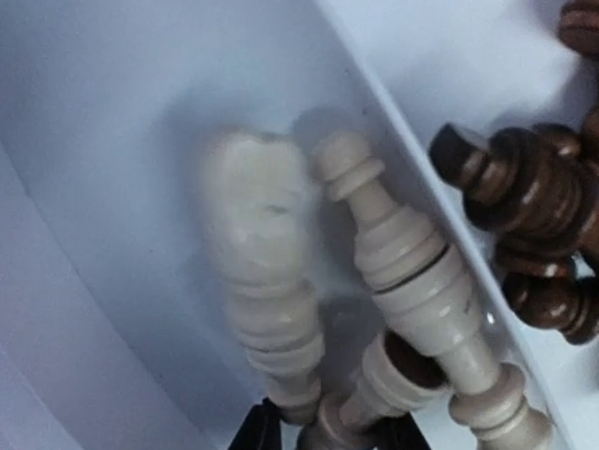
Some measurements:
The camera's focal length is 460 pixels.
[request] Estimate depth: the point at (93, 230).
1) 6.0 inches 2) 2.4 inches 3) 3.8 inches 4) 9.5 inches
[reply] 3) 3.8 inches
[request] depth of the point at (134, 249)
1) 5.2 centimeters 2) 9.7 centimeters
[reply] 2) 9.7 centimeters
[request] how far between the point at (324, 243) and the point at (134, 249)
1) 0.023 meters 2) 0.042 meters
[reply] 2) 0.042 meters
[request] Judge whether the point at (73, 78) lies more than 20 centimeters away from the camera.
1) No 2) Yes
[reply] 1) No
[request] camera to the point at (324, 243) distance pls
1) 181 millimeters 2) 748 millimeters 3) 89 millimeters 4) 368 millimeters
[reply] 3) 89 millimeters
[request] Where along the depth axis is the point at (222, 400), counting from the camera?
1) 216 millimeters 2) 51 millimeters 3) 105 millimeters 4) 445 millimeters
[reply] 3) 105 millimeters
